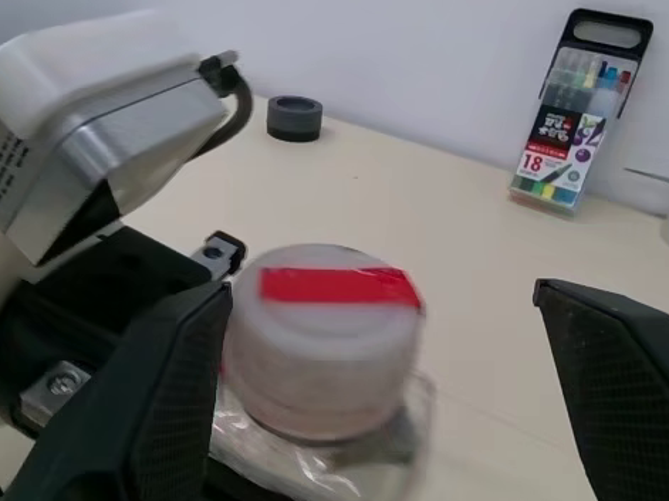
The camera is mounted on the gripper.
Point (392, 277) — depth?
11.6 cm

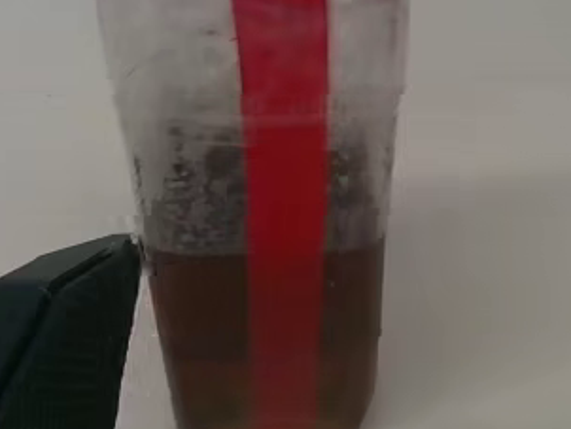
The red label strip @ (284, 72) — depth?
10.8 cm

